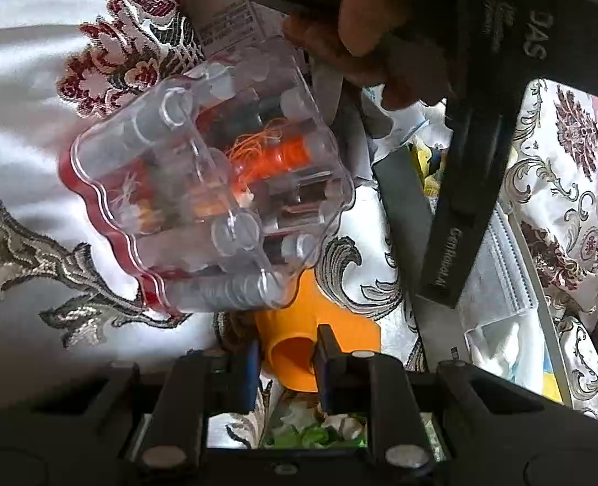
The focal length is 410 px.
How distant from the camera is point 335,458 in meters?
0.06

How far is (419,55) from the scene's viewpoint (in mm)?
148

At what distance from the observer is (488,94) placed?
108 millimetres

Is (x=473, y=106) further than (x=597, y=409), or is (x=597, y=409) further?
(x=597, y=409)

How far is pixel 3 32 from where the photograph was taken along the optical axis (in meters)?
0.10

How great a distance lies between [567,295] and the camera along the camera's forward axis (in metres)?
0.58

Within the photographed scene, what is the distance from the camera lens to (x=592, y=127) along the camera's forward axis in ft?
2.12

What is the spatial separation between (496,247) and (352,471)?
0.837 feet

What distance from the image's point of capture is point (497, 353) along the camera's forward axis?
261 mm

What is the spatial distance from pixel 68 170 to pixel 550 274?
0.65 m

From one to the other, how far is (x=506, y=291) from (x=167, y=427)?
0.857 ft

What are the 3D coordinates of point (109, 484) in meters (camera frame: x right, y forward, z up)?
(-0.027, 0.046, -0.034)

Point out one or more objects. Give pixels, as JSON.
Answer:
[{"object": "thread box", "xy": [209, 204]}]

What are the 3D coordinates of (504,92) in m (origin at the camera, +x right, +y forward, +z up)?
(0.061, 0.105, 0.044)

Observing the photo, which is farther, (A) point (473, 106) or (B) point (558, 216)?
(B) point (558, 216)

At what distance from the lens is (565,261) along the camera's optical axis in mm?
576

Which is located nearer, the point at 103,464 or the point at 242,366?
the point at 103,464

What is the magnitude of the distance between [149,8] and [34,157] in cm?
10.0
